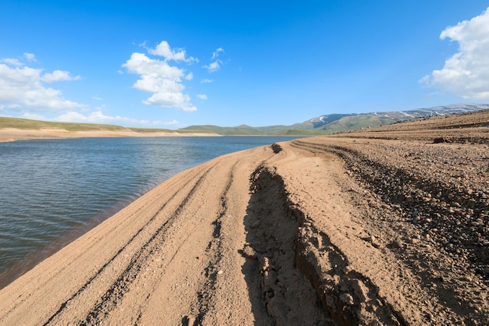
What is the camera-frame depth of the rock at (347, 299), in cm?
350.4
